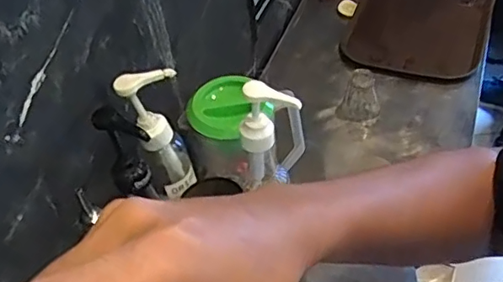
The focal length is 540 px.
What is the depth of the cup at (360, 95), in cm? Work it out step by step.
Edges: (357, 68), (357, 122)
Actual size ≈ 10.6 cm
Apparent size = 122 - 68 = 54 px
Depth = focal length * actual size / apparent size = 540 * 10.6 / 54 = 106.0 cm
